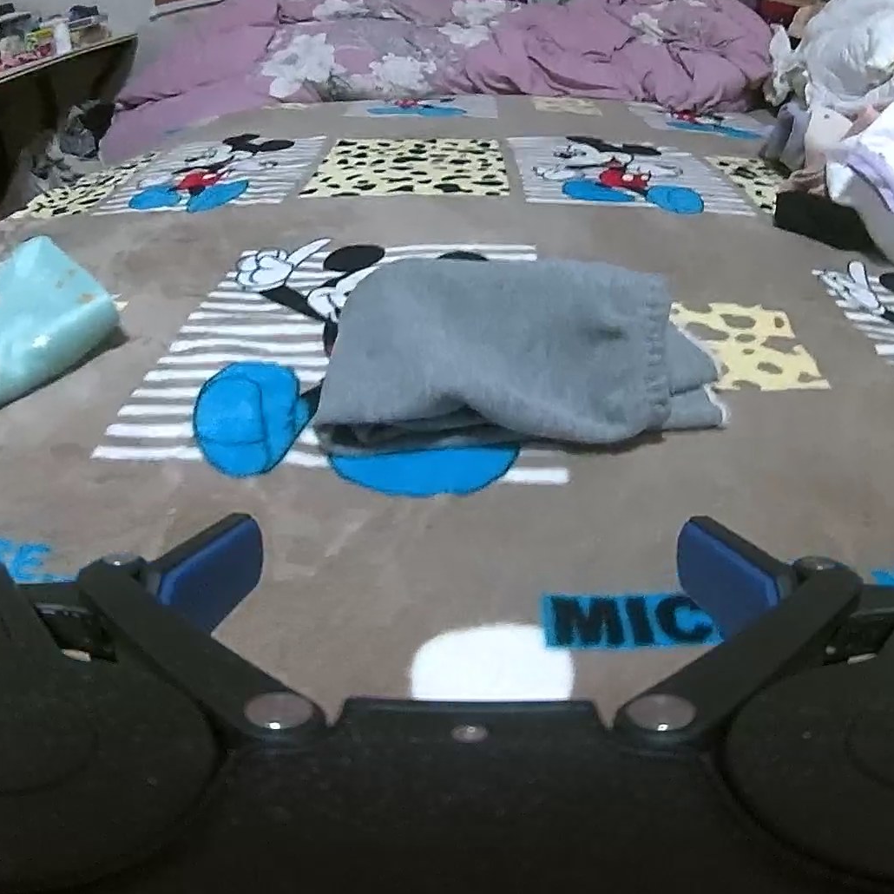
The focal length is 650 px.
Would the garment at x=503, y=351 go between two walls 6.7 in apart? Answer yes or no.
yes
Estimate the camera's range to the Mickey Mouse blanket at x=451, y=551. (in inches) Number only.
12.7
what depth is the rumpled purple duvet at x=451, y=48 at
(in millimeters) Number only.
1353
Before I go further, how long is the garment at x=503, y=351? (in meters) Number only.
0.258
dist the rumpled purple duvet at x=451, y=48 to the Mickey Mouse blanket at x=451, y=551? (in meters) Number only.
1.323
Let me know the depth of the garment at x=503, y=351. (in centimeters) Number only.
38.9
